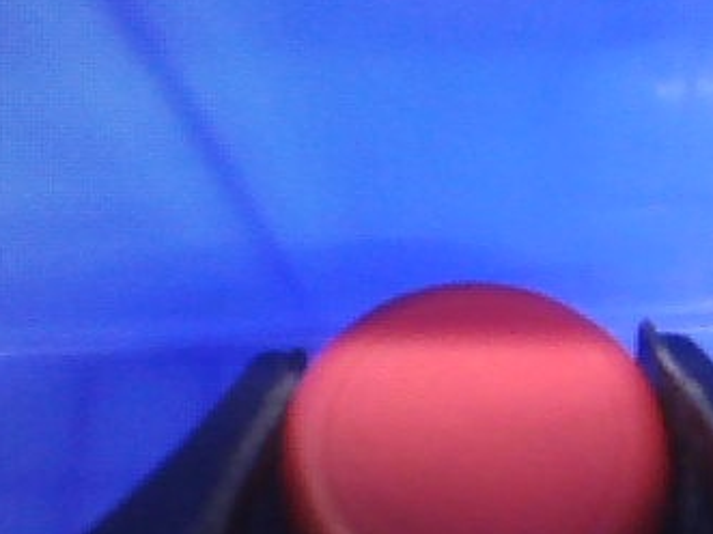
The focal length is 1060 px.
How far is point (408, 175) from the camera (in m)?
0.14
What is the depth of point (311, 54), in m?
0.11
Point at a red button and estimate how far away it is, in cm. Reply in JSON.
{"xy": [474, 466], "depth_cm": 9.9}
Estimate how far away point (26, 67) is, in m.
0.12
